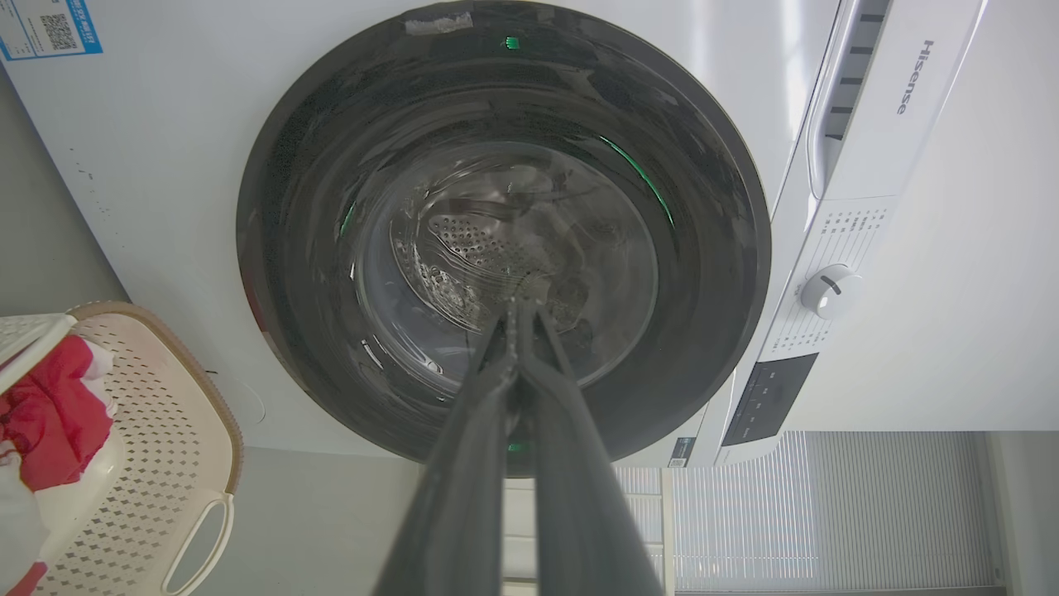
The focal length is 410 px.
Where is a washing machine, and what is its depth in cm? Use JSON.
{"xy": [354, 168], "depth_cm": 34.7}
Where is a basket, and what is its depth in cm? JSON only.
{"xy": [122, 516], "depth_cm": 44.2}
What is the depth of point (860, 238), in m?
0.41
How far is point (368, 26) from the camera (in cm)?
30.9
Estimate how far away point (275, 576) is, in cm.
72.6
